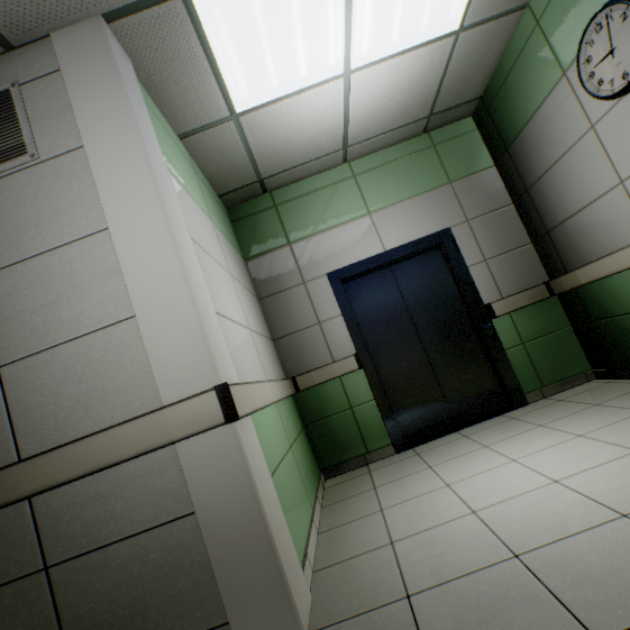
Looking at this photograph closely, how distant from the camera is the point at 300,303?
411 centimetres

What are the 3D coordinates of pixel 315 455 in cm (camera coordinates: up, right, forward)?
(-153, 0, 382)

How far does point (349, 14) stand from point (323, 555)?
3605 millimetres

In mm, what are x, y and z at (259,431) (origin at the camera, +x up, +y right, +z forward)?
(-699, -324, 2112)

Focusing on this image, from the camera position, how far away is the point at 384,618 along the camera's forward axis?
1430mm

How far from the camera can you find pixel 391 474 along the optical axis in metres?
3.16

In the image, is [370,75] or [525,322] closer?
[370,75]

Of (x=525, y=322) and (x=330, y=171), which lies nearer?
(x=525, y=322)

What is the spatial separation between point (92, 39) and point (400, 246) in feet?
10.1

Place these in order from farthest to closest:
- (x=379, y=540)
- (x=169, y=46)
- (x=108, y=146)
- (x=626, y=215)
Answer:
(x=626, y=215) > (x=169, y=46) > (x=379, y=540) > (x=108, y=146)

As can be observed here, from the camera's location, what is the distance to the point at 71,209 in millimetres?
1913

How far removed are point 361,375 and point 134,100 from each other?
3.04m

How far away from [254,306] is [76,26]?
2.28 m

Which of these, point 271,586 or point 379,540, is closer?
point 271,586

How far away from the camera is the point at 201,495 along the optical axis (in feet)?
5.28

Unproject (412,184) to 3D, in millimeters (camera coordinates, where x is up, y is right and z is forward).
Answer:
(1509, 1147, 4246)

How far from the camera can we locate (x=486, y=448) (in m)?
2.91

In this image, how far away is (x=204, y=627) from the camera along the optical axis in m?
1.54

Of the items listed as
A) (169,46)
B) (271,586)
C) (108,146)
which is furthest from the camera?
(169,46)

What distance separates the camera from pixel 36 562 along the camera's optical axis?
1634 mm

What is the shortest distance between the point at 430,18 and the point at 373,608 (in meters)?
3.85

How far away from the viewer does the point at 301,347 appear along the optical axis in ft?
13.2

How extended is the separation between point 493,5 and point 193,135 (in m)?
2.62
